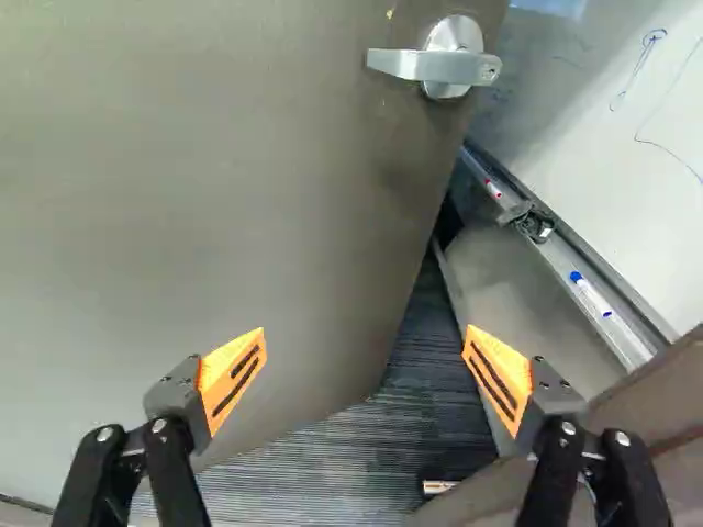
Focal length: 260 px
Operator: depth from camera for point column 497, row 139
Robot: 102.4 cm
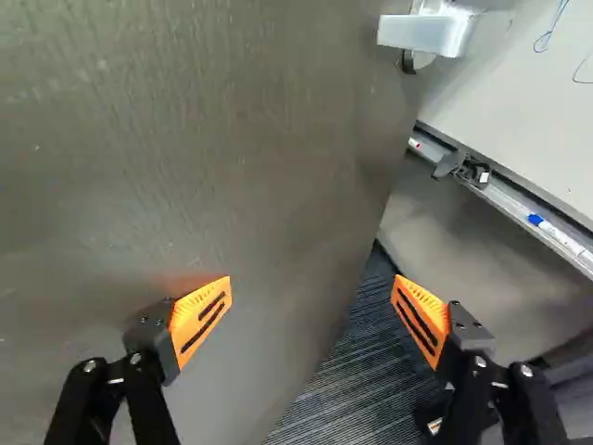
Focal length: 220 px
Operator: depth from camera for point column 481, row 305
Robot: 83.7 cm
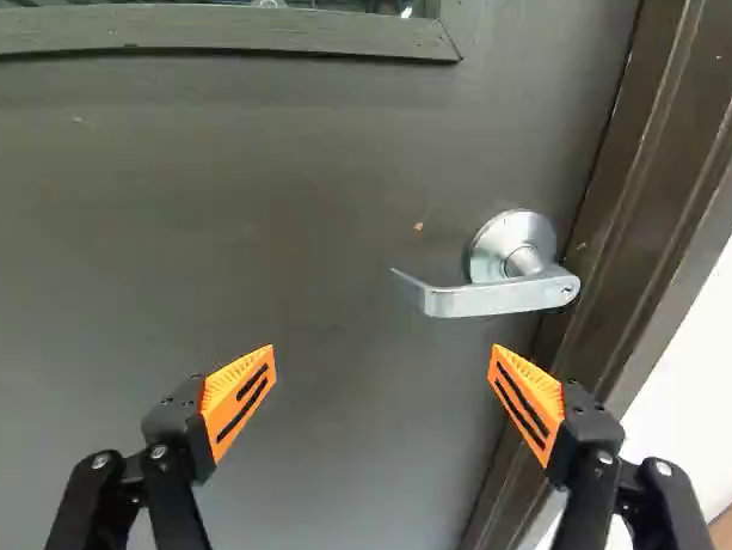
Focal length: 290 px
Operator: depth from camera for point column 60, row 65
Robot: 17.0 cm
